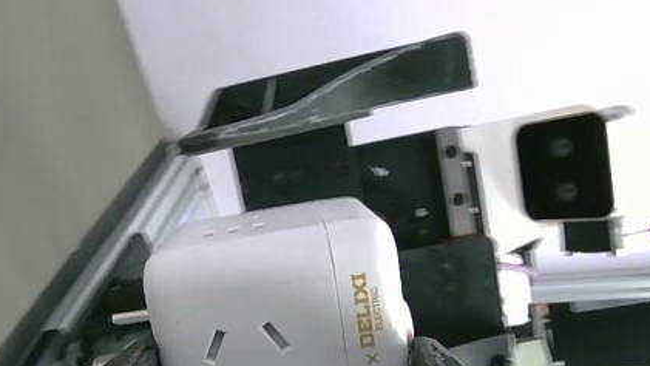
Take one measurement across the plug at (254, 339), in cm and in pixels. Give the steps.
Actual size ≈ 5.7 cm
Endpoints: (161, 355), (410, 314)
Size in pixels = √((410 − 161)² + (355 − 314)²) = 252 px
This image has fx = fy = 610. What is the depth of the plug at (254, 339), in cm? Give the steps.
Depth = focal length × actual size ÷ size in pixels = 610 × 5.7 ÷ 252 = 13.8 cm
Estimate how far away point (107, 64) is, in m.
0.657
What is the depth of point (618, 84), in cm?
68.0
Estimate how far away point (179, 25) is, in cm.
72.6
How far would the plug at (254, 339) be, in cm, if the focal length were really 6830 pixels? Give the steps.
Depth = focal length × actual size ÷ size in pixels = 6830 × 5.7 ÷ 252 = 154.5 cm
